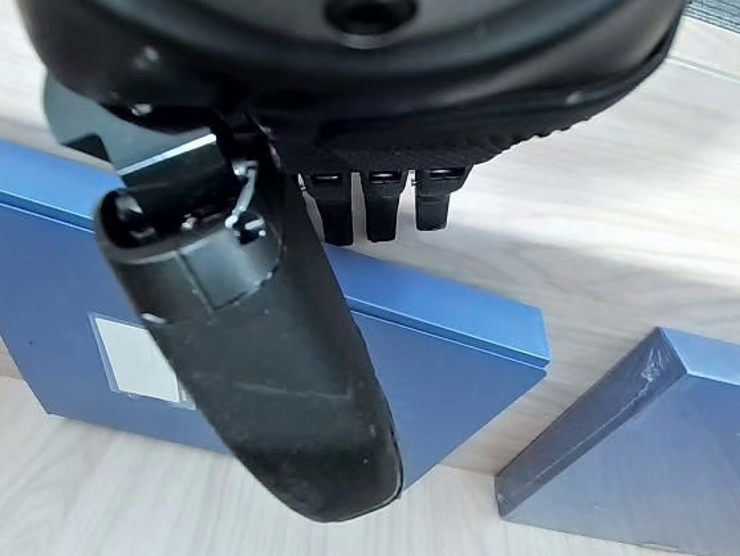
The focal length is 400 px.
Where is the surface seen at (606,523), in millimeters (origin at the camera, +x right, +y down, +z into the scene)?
(196, 203, 340)

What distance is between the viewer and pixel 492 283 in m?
0.21

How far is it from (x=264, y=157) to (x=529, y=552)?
400 mm

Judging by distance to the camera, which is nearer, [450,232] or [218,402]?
[218,402]

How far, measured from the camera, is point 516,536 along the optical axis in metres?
0.34

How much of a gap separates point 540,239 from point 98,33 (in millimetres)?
182

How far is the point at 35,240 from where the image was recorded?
159mm

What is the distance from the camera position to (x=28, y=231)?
0.16m

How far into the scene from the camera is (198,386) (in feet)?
0.21

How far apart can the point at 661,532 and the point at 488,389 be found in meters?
0.29

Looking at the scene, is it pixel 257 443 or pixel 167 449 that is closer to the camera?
pixel 257 443

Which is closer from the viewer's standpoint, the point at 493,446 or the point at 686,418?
the point at 686,418

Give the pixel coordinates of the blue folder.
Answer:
[456, 354]

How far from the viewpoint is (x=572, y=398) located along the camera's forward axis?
278mm

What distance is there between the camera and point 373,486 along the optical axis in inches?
3.44

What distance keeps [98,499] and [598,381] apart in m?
0.36

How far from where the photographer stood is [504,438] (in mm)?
322

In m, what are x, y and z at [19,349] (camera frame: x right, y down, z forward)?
(-0.202, 0.041, 0.219)
